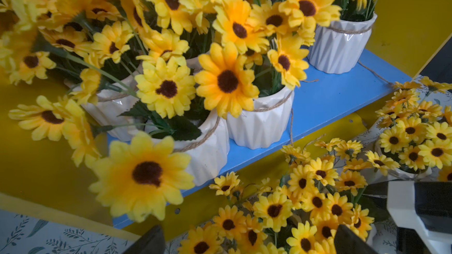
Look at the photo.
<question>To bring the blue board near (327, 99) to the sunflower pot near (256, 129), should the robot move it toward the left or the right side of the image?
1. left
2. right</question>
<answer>1</answer>
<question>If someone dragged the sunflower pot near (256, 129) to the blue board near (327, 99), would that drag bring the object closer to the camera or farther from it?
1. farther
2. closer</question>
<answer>1</answer>
